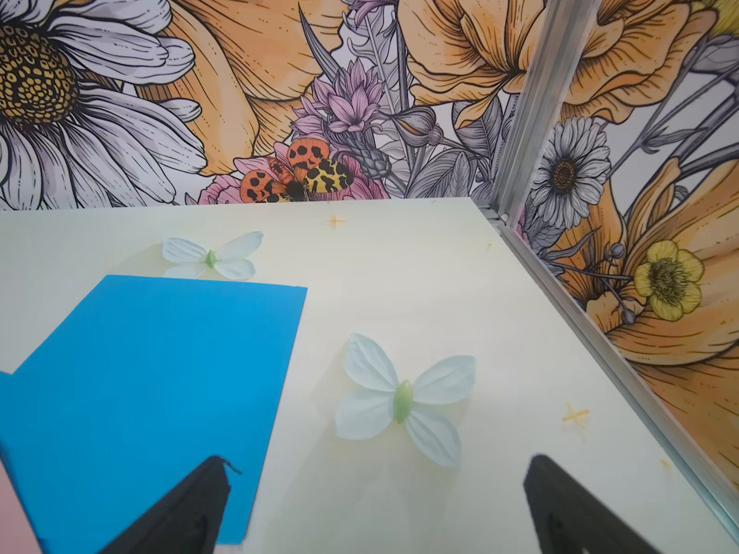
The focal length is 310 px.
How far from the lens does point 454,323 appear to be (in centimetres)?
29.6

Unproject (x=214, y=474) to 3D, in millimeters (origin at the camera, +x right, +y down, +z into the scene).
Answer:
(-43, 51, 85)

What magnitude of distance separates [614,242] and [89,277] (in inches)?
21.38

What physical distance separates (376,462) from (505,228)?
37.3cm

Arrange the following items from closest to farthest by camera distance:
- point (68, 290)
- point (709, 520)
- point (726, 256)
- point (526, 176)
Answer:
point (709, 520) < point (726, 256) < point (68, 290) < point (526, 176)

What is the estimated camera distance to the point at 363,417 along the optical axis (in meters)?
0.224

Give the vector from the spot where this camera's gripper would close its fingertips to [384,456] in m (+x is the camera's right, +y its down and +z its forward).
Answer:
(0.007, 0.058, 0.110)

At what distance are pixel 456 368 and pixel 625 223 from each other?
23.3cm

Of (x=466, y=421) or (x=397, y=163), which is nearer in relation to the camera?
(x=466, y=421)

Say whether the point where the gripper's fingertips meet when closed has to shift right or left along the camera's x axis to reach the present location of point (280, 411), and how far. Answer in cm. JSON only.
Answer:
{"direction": "left", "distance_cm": 6.8}

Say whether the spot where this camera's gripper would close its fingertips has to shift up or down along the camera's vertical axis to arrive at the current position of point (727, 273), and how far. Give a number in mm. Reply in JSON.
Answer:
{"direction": "up", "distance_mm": 56}

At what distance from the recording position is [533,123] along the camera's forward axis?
0.419m

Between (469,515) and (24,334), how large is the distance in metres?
0.367

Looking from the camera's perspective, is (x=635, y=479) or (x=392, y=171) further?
(x=392, y=171)

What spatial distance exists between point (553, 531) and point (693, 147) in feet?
1.076

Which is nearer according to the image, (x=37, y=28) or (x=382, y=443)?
(x=382, y=443)

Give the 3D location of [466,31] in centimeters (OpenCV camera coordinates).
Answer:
(11.6, -27.2, 37.6)

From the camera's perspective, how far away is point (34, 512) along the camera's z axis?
0.569 feet

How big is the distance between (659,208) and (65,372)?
0.517 metres

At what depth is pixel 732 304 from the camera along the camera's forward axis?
0.234m

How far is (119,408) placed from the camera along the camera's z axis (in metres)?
0.219

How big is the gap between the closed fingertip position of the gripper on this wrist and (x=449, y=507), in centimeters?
12.4

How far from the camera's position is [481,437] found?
0.216 m

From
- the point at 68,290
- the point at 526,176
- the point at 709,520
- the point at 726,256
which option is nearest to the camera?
the point at 709,520

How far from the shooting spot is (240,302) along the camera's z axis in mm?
301

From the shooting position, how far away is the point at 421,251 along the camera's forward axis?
379 millimetres

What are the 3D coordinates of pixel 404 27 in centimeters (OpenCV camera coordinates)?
(4.2, -26.7, 36.5)
